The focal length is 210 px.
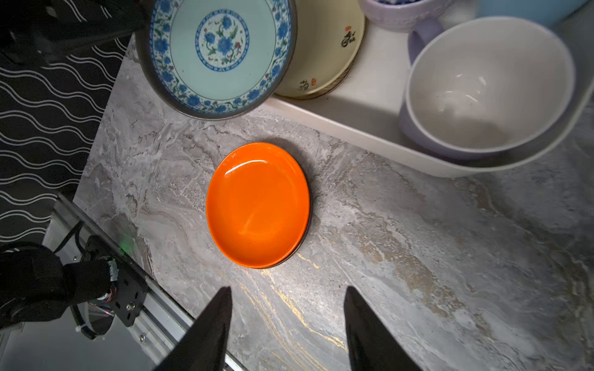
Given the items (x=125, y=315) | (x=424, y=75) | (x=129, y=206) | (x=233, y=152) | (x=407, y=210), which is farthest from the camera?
(x=129, y=206)

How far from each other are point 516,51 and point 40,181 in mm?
829

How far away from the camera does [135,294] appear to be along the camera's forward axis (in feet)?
1.158

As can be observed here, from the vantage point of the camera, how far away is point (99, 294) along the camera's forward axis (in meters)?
0.359

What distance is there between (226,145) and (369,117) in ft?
0.709

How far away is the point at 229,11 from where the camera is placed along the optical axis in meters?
0.209

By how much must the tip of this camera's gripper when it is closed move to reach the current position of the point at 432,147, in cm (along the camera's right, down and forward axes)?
(10.8, -7.3, 5.8)

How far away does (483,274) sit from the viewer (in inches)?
7.44

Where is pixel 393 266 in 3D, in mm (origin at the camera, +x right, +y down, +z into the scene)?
(112, 85, 218)

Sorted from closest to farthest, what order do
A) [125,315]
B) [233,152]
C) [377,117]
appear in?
1. [377,117]
2. [233,152]
3. [125,315]

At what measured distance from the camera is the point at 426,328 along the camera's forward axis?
0.199 m

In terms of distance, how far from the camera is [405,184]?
22.5 centimetres

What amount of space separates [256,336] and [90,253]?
0.373 m

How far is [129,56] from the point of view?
489 mm

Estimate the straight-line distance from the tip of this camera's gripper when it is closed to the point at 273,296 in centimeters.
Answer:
19.6

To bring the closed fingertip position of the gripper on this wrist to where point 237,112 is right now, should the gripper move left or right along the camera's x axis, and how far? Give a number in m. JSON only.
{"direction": "left", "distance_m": 0.048}

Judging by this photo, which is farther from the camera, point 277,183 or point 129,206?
point 129,206

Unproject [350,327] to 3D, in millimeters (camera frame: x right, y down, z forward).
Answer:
(26, 57, 85)

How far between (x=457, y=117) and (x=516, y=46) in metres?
0.072

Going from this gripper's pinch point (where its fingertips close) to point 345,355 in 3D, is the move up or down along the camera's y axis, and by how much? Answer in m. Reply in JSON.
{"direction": "down", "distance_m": 0.126}

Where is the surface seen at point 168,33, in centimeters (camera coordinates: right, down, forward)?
(-12.1, -14.1, 21.2)

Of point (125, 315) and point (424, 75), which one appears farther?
point (125, 315)

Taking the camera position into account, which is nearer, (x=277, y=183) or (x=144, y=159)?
(x=277, y=183)

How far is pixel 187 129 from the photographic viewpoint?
1.227 feet

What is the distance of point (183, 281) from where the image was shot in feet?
1.079

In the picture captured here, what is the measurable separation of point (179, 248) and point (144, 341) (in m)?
0.148

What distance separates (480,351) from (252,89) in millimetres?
307
